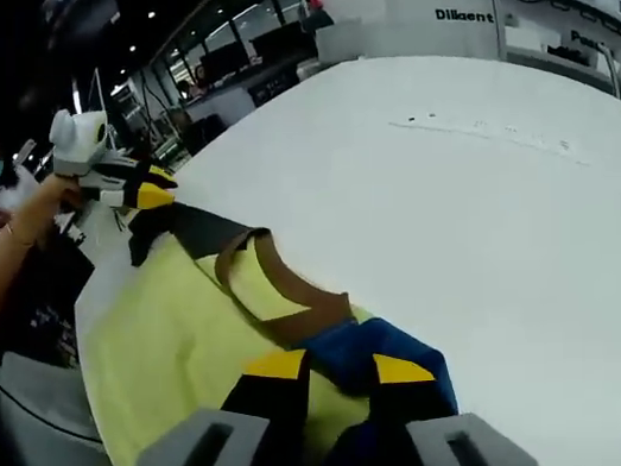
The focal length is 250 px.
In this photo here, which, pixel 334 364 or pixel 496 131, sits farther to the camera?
pixel 496 131

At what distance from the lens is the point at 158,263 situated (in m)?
0.279

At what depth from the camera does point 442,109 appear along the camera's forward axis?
0.314 metres

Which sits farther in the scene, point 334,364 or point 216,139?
point 216,139

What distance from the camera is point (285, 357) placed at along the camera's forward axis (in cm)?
9.8

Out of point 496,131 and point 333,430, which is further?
point 496,131

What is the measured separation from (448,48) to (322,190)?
88.9cm

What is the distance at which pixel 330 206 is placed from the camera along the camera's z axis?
24.1cm

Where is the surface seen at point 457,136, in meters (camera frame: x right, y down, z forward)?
(0.181, -0.124, 0.257)

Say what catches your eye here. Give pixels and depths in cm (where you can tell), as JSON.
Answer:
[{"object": "blue sleeve", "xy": [397, 353]}, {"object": "white table", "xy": [509, 228], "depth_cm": 15.2}]

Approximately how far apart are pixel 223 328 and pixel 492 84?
2.012 ft

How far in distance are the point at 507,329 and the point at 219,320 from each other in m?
0.211

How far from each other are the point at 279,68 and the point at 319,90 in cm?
169.8

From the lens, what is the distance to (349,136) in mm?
332

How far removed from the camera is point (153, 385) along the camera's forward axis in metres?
0.162

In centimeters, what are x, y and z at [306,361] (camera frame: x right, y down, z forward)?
(-0.2, 5.6, 9.8)

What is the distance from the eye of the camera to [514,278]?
0.127 metres

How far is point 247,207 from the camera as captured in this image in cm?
29.3
